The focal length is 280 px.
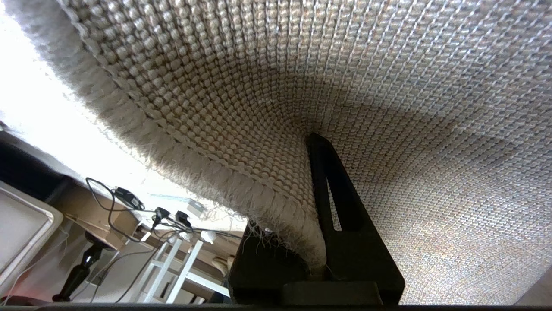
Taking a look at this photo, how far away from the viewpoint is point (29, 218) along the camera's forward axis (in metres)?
0.840

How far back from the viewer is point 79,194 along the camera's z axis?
97.1 cm

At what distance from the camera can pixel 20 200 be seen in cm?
82.7

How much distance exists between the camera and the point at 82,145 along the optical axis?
62.6 centimetres

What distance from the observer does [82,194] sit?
3.192ft

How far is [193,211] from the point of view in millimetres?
691

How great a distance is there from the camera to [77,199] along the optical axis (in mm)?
966
